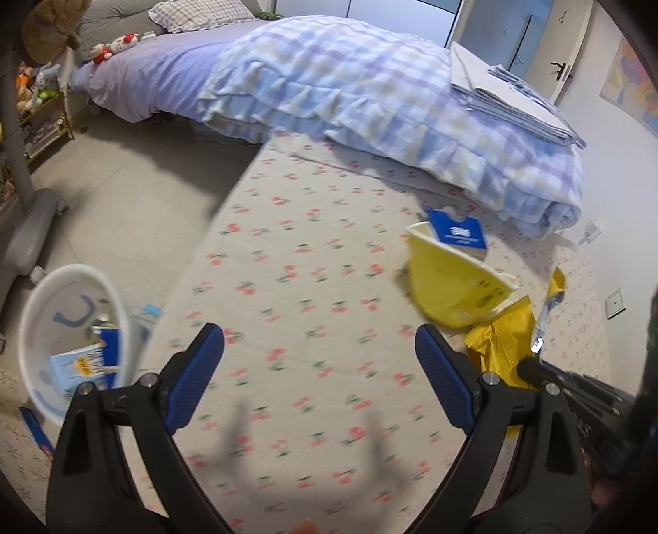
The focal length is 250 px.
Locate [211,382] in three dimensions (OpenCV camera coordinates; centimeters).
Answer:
(-8.3, 9.6, 16.7)

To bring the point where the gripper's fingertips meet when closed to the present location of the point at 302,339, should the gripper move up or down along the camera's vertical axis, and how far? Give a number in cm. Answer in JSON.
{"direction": "down", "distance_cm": 3.2}

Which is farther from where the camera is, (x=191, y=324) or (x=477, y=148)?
(x=477, y=148)

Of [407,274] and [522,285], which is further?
[522,285]

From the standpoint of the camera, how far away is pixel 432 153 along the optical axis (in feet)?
0.919

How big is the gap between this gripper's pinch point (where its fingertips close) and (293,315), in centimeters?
8.4

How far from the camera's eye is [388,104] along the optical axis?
280 mm

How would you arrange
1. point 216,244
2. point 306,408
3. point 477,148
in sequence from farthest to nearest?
1. point 477,148
2. point 216,244
3. point 306,408

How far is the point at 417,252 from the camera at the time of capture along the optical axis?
21.3 centimetres

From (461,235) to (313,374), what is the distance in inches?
9.07

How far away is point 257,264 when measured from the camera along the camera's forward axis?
0.231 meters

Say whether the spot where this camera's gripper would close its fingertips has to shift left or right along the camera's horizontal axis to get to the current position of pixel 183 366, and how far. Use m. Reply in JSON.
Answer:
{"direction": "left", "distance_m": 0.048}

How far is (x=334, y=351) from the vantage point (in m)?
0.200

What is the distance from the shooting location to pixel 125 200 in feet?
2.026

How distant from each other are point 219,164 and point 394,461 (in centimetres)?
86.6

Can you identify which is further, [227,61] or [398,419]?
[227,61]

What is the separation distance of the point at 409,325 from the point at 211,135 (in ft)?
2.903

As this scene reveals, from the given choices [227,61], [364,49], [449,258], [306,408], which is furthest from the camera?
[227,61]

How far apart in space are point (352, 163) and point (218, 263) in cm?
22.2

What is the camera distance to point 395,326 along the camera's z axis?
0.220m

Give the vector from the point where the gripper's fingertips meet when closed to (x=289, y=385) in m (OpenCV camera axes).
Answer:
(-0.023, 0.064, 0.048)

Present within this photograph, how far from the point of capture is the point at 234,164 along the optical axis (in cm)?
76.4

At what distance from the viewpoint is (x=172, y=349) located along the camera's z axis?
6.83 inches

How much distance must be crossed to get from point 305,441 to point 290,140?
0.357 m

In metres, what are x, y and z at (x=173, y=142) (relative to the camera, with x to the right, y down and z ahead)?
(-0.570, -0.456, 0.796)

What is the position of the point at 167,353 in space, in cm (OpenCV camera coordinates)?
(-12.4, 7.8, 17.1)

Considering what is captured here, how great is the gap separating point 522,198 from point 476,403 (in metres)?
0.346
